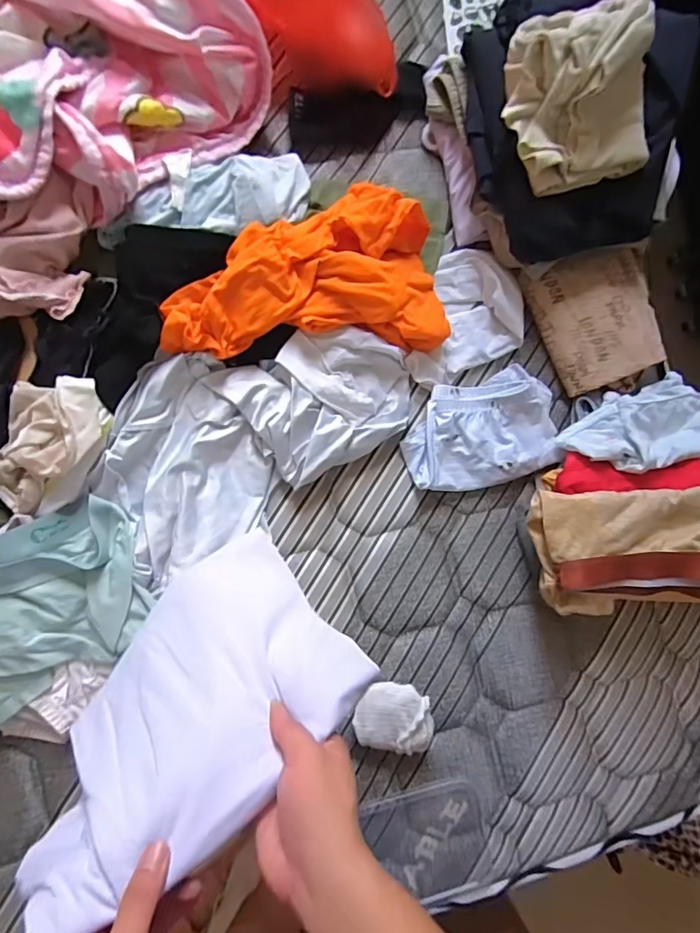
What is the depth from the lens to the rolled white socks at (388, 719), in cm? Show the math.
Opposite edges: (351, 723), (434, 723)
True span across the view ≈ 9.3 cm
Apparent span = 434 - 351 = 83 px
Focal length ≈ 490 px
Distance from the camera = focal length * true span / apparent span = 490 * 9.3 / 83 = 54.9 cm
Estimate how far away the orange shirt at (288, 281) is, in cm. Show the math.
Opposite edges: (160, 312), (441, 303)
True span across the view ≈ 30.8 cm
Apparent span = sqrt((441 - 160)^2 + (312 - 303)^2) = 281 px
Distance from the camera = focal length * true span / apparent span = 490 * 30.8 / 281 = 53.7 cm
